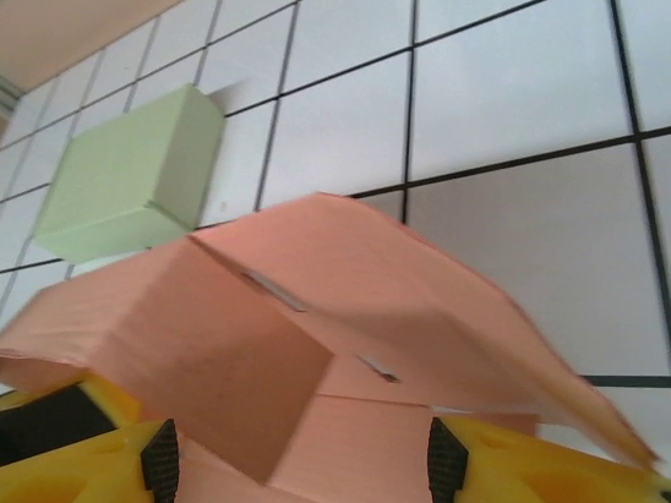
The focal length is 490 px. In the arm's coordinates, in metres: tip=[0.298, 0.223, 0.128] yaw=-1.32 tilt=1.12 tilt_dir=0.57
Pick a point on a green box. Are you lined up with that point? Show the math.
Green box: at (129, 185)
Going straight down, the gripper lands at: (478, 501)
Error right in the image ~ -0.176 m
Error up in the image ~ 0.204 m
Image right, in the arm's axes = (cos(yaw), sin(yaw)) = (cos(-1.32), sin(-1.32)) = (0.248, -0.969)
Image up, in the arm's axes = (-sin(yaw), cos(yaw)) = (0.969, 0.248)
Move = error right * image right + error up * image up = -0.176 * (0.248, -0.969) + 0.204 * (0.969, 0.248) = (0.154, 0.221) m
Target = tip + move = (0.298, 0.223) + (0.154, 0.221) = (0.452, 0.444) m
Distance to move = sqrt(0.154**2 + 0.221**2) = 0.269 m
Lined up (within 0.02 m)? 0.269 >= 0.02, so no
